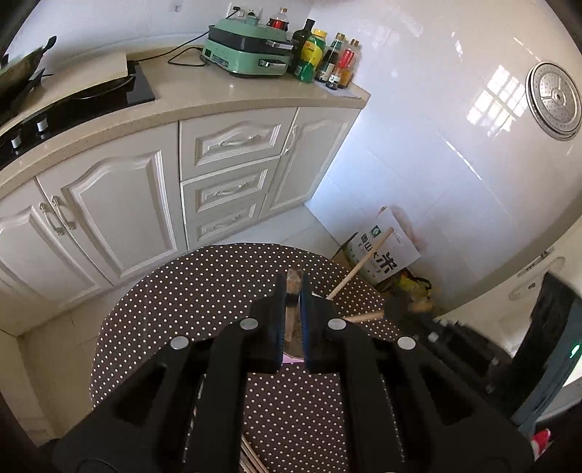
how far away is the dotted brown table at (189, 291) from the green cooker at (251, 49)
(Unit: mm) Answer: approximately 678 mm
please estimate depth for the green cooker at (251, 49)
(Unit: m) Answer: approximately 0.526 m
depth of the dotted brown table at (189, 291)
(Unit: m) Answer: approximately 0.297 m
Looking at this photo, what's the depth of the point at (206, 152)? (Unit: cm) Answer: approximately 59.6 cm
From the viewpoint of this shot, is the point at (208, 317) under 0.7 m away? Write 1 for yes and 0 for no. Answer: 1
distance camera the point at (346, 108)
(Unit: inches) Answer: approximately 33.1 in
